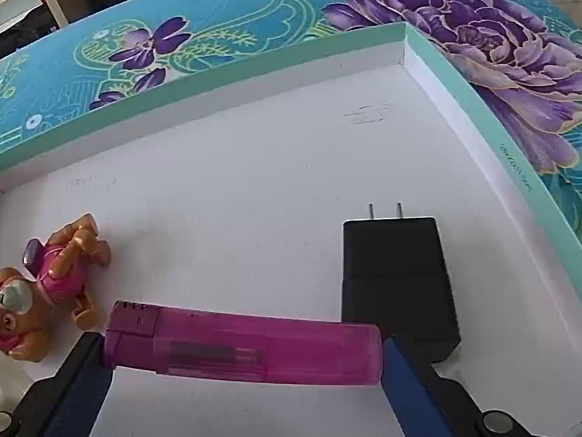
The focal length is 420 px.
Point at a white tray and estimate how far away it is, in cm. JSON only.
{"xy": [219, 197], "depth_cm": 21.1}
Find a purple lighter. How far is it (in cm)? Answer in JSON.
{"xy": [147, 336], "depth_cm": 11.2}
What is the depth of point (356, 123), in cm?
21.9
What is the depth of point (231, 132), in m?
0.23
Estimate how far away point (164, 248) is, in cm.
20.3
